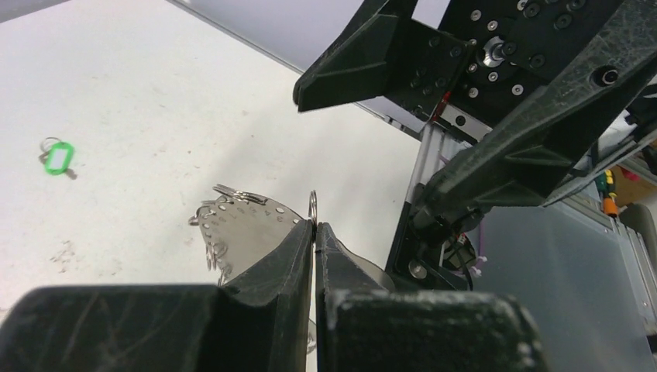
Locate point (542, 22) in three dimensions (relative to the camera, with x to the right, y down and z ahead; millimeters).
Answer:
(101, -78, 155)

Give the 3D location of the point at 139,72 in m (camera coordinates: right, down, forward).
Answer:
(-0.313, -0.197, 0.555)

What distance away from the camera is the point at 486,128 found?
7.40 inches

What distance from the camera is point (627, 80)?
0.13 meters

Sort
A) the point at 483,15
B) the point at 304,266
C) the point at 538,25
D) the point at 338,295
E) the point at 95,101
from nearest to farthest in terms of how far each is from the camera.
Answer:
1. the point at 338,295
2. the point at 304,266
3. the point at 538,25
4. the point at 483,15
5. the point at 95,101

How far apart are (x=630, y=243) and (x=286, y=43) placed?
0.91m

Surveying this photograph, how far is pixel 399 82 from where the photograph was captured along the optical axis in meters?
0.21

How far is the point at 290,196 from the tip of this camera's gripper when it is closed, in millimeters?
366

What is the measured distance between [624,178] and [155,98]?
4.573 feet

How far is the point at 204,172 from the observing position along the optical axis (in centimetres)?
48.4

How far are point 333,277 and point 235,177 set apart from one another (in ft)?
1.43

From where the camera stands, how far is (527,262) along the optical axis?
0.61m

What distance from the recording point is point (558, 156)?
0.15m

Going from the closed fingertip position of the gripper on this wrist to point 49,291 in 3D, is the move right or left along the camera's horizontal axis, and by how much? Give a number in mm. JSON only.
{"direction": "left", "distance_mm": 23}

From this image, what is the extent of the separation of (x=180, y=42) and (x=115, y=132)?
261 mm

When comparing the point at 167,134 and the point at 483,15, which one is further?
the point at 167,134

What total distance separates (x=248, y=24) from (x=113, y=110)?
38.6 cm

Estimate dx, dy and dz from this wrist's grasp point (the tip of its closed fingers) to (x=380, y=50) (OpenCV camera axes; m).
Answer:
(0.035, -0.094, 0.037)

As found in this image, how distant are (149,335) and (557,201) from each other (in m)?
0.86

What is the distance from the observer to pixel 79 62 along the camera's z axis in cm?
52.5

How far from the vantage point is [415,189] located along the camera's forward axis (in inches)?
24.02

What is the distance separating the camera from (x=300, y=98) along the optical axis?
0.17 metres

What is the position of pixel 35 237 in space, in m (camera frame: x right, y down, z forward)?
(-0.319, 0.052, 0.362)

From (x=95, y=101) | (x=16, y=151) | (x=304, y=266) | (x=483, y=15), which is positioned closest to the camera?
(x=304, y=266)

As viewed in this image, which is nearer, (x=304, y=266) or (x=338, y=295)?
(x=338, y=295)

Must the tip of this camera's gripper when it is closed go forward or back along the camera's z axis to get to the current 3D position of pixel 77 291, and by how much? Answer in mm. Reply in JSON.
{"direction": "back", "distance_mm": 116}

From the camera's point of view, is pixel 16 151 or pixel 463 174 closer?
pixel 463 174
